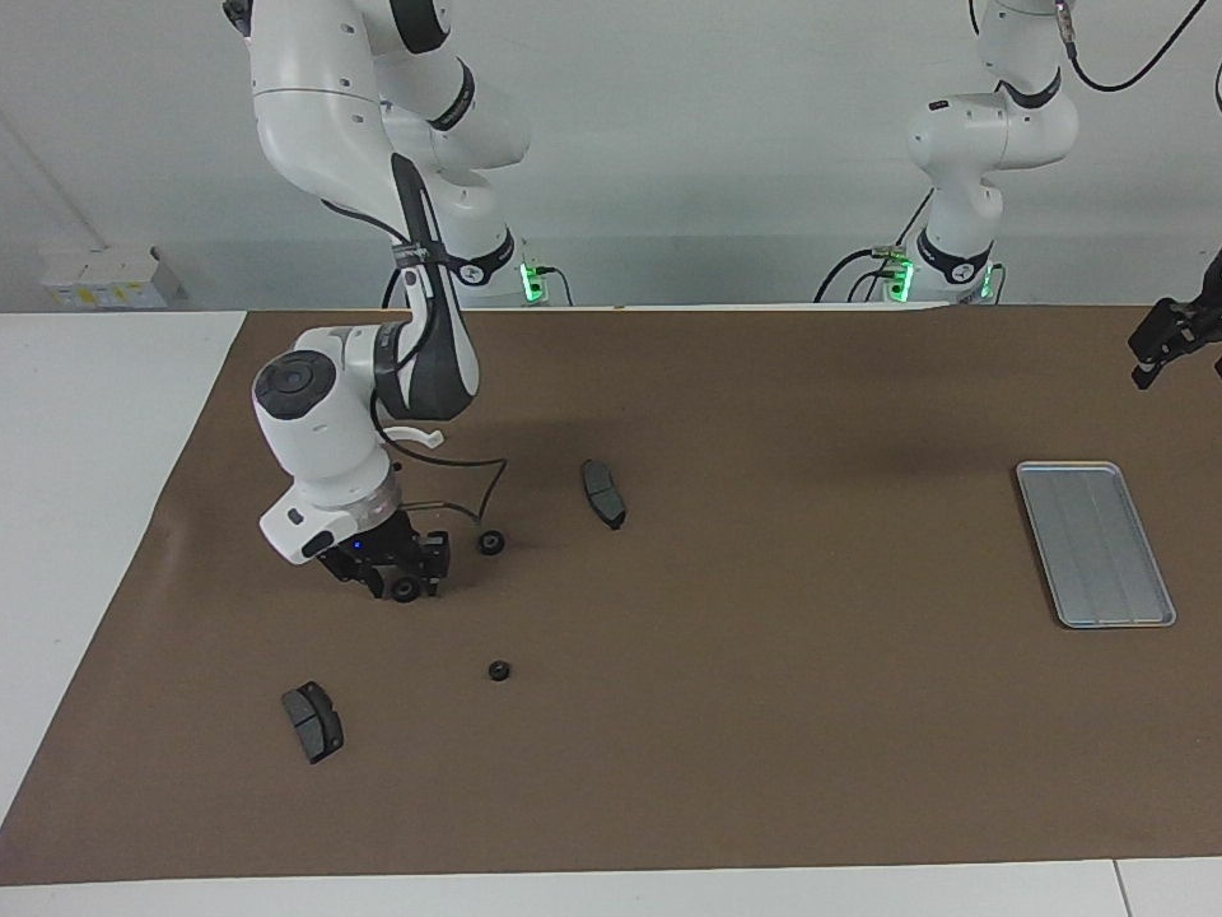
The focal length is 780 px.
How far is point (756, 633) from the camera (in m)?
0.927
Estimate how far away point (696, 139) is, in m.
1.688
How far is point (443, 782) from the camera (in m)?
0.821
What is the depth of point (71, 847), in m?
0.776
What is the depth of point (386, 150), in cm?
74.0
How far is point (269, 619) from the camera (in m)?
0.925
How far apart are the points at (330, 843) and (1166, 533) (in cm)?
104.1
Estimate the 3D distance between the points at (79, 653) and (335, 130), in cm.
67.2
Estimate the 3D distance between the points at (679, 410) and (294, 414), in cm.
55.0
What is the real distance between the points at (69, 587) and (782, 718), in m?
0.868
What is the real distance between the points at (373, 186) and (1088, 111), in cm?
155.7
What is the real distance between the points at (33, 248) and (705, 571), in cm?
191.0
